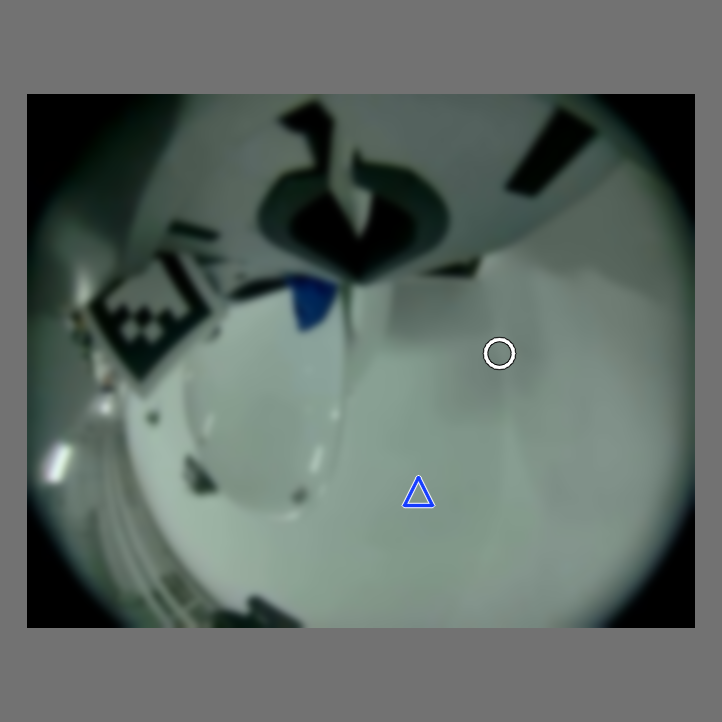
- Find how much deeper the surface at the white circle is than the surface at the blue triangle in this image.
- 69 mm
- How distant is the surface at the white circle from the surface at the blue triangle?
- 477 mm
